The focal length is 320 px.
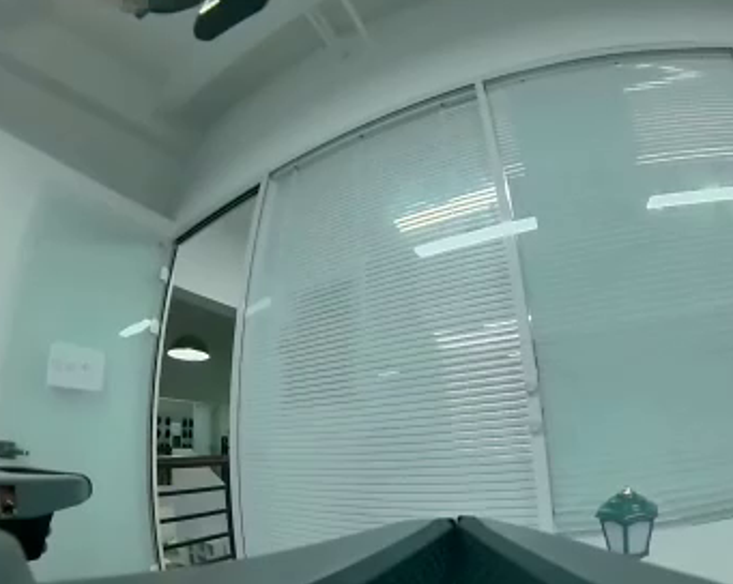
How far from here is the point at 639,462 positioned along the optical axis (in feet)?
1.557

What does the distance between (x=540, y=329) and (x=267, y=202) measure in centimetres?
136.1

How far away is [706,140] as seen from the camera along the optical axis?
0.609 m

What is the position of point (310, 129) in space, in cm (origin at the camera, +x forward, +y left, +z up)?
(159.8, 29.0, 78.6)

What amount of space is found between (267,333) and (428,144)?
92.4 centimetres

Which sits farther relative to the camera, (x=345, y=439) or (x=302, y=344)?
(x=302, y=344)

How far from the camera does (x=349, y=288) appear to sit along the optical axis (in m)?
1.122

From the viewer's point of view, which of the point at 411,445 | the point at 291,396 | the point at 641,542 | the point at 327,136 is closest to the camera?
the point at 641,542

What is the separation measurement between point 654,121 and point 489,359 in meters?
0.910

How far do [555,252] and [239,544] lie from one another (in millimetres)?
1475

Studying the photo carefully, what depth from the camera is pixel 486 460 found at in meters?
0.678

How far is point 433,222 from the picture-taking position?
1033mm

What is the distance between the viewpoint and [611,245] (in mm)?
682

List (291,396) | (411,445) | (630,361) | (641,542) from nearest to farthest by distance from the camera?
(641,542) < (630,361) < (411,445) < (291,396)

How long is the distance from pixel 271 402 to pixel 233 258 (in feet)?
4.136

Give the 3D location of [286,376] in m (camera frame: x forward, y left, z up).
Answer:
(1.141, 0.287, -0.289)

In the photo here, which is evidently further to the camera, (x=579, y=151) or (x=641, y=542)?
(x=579, y=151)

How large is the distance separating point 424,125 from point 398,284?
0.680m

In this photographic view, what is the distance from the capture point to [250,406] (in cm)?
119.2

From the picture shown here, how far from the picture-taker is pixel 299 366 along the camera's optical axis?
1124 millimetres

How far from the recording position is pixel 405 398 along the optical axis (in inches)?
34.03

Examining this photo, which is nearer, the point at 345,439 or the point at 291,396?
the point at 345,439

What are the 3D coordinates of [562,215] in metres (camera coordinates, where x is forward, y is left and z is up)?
(0.789, -0.517, 0.230)
